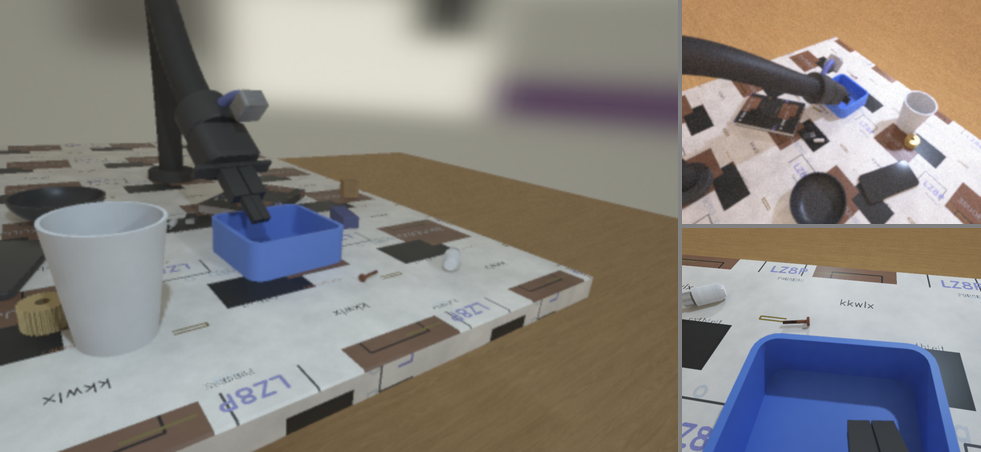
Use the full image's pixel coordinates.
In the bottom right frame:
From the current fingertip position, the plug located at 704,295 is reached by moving 164 millimeters left, 75 millimeters up and 138 millimeters forward.
